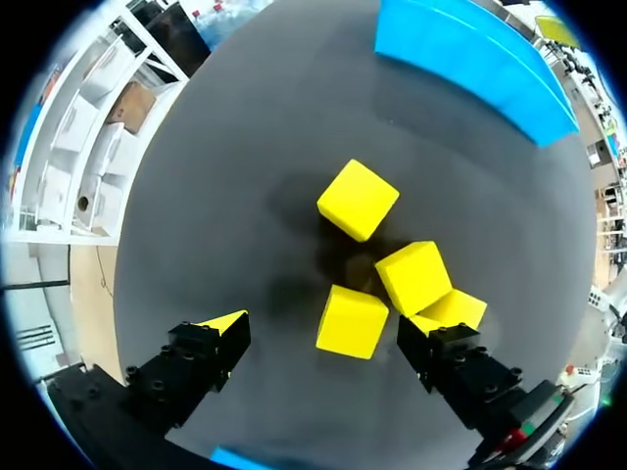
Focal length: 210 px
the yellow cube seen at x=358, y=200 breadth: 31 millimeters
